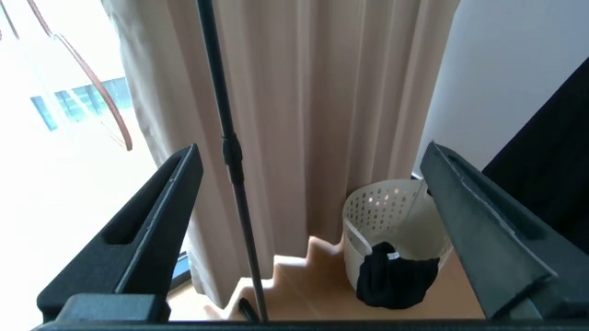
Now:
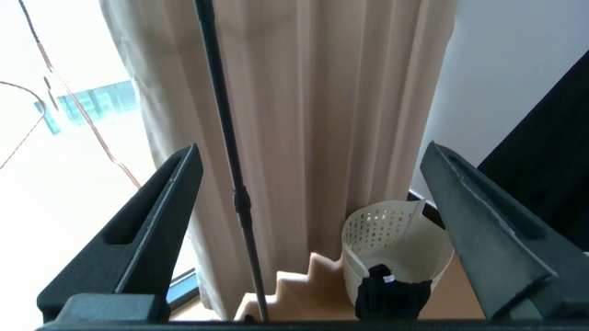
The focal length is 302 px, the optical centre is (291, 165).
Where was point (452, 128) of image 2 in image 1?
[457, 103]
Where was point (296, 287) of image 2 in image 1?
[294, 272]
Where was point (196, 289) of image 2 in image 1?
[187, 272]
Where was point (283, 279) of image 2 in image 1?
[281, 263]
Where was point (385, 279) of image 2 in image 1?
[389, 256]
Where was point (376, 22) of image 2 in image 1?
out of view
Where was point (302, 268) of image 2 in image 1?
[300, 251]
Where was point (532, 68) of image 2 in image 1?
[545, 31]
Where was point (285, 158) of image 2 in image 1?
[282, 127]
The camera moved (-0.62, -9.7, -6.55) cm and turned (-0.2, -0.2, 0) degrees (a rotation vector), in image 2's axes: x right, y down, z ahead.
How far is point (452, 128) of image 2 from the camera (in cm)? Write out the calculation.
In image 1: (457, 103)
Lens distortion: small
Corrected for the turn = (457, 103) rotated by (0.2, 0.2, 0) degrees = (458, 102)
Parallax in y = 102 - 128 = -26 px
Pixels from centre = 102 - 165 = -63 px
Depth = (focal length × move down - pixels from centre × move ahead) / parallax = (302 × (-9.7) - (-63) × (-6.55)) / (-26) = (-2929.4 - 412.65) / (-26) = -3342.05 / (-26) = 128.5 cm
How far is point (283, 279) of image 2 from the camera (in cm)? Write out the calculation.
In image 1: (281, 263)
Lens distortion: small
Corrected for the turn = (281, 263) rotated by (0.2, 0.2, 0) degrees = (282, 262)
Parallax in y = 262 - 279 = -17 px
Pixels from centre = 262 - 165 = 97 px
Depth = (focal length × move down - pixels from centre × move ahead) / parallax = (302 × (-9.7) - 97 × (-6.55)) / (-17) = (-2929.4 - (-635.35)) / (-17) = -2294.05 / (-17) = 134.9 cm
